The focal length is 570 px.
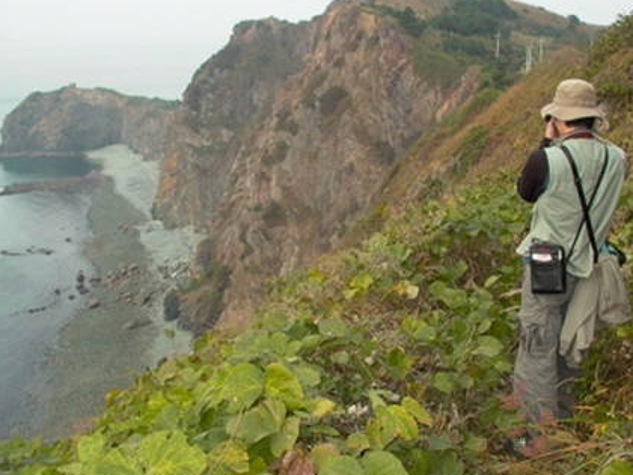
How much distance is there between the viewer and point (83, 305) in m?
68.3

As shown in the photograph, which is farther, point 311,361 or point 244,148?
point 244,148

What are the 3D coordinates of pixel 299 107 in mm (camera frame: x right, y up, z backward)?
(-1985, 14658, -64065)

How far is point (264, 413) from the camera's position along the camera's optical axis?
2460mm

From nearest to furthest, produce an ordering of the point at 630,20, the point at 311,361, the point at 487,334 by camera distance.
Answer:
the point at 311,361 → the point at 487,334 → the point at 630,20

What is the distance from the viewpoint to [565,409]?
415cm

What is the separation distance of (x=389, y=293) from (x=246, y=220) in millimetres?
59807

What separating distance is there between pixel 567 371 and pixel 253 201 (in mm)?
61720

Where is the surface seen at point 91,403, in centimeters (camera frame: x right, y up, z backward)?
(-1798, -1317, -4606)

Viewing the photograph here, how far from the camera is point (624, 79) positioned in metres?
16.4

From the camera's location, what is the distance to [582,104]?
3.82m

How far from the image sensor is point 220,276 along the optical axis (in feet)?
216

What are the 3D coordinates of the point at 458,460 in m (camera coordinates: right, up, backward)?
(0.68, -1.07, -2.85)

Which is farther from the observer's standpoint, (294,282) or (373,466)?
(294,282)

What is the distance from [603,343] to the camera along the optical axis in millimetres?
4334

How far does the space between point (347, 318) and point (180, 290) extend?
66624mm

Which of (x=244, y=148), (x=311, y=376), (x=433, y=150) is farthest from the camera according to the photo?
(x=244, y=148)

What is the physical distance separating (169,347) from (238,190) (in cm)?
2261

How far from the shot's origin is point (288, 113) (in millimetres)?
65245

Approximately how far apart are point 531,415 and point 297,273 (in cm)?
539

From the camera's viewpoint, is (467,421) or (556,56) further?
(556,56)

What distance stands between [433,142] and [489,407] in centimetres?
3496

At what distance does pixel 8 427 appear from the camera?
44889 mm
